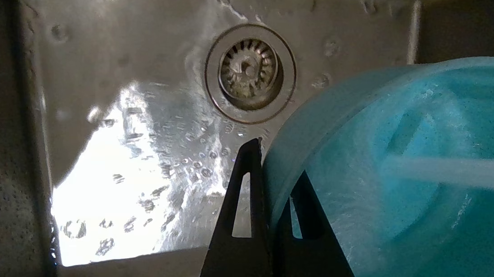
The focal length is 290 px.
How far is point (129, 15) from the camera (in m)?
0.29
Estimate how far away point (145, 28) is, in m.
0.30
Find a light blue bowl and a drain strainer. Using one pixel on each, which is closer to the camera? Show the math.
Light blue bowl: at (403, 141), depth: about 14.8 cm
Drain strainer: at (251, 71), depth: about 34.8 cm
Compare the depths: 14.8 < 34.8
Closer to the camera: light blue bowl
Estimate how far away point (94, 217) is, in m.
0.33
